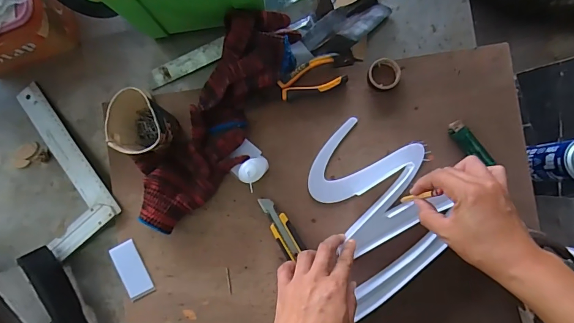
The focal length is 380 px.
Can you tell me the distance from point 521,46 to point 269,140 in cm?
109.0

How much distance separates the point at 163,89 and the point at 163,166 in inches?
4.91

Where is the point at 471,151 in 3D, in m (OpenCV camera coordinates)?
(0.256, -0.014, 0.530)

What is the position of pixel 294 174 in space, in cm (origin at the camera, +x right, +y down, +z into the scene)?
(1.1, 1.8, 55.3)

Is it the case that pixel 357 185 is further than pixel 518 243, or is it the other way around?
pixel 357 185

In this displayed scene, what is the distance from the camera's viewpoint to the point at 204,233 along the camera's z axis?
1.823ft

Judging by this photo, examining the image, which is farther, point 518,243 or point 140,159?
point 140,159

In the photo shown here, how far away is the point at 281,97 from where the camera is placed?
0.544 meters

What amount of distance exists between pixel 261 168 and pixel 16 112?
41.5cm

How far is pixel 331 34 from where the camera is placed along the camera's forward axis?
53.9cm

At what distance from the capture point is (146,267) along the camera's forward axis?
55.8 centimetres

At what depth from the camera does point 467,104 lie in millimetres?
533

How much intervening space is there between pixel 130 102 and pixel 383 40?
375 mm

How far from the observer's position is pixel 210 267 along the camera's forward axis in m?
0.553

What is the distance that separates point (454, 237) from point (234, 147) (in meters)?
0.304

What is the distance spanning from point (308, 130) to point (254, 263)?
8.15 inches

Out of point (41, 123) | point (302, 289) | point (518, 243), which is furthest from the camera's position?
point (41, 123)

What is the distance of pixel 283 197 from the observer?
0.552 meters

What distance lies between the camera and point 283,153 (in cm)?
55.4

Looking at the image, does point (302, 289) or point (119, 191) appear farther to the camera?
point (119, 191)

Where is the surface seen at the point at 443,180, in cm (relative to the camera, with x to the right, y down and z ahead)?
(17.5, 2.2, 42.7)

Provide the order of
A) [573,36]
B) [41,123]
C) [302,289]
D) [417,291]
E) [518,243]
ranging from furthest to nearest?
[573,36] → [41,123] → [417,291] → [302,289] → [518,243]

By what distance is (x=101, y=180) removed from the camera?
56.5cm
